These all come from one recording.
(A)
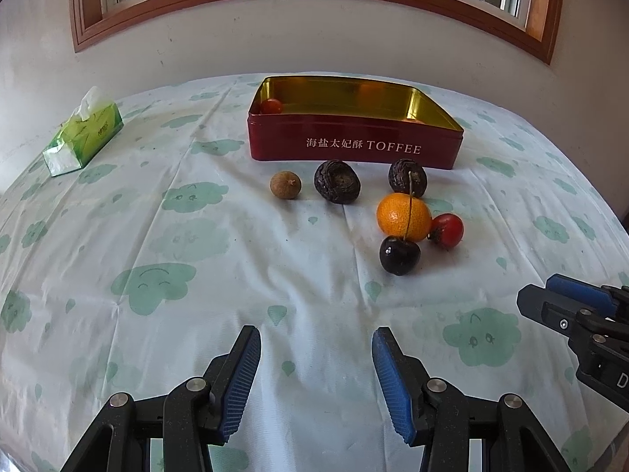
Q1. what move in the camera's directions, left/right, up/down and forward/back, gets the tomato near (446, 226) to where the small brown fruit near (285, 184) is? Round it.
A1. left: 5 in, up: 1 in and forward: 1 in

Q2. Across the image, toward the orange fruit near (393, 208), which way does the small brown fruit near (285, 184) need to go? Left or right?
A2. right

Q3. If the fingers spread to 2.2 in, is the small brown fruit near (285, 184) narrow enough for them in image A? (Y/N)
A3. Y

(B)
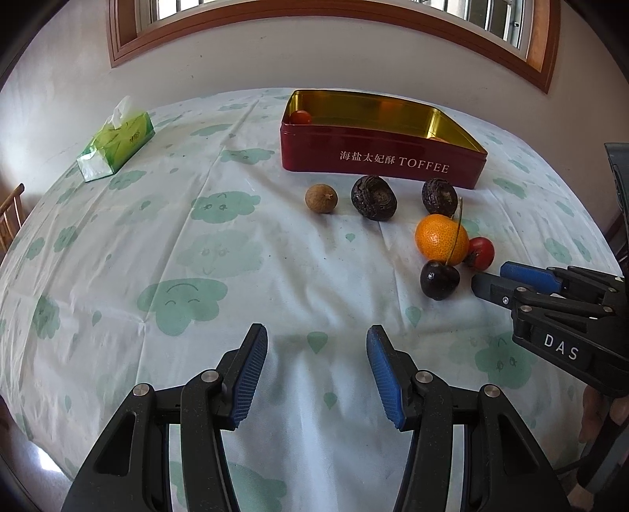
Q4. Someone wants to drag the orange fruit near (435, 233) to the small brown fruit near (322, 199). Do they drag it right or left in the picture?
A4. left

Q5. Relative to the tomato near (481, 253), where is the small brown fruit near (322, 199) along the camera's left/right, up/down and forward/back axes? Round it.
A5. left: 5 in, up: 2 in and forward: 1 in

